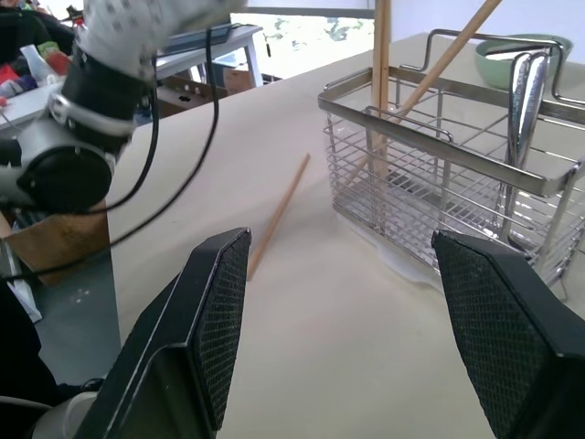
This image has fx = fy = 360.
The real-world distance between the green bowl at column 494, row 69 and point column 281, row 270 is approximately 18.5 inches.
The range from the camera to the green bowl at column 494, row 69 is 21.5 inches.
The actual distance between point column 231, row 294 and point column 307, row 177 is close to 15.5 inches.
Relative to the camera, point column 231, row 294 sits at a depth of 3.1 inches.
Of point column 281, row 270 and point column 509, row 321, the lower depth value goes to point column 509, row 321.
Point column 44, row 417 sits 13.9 inches from the camera.
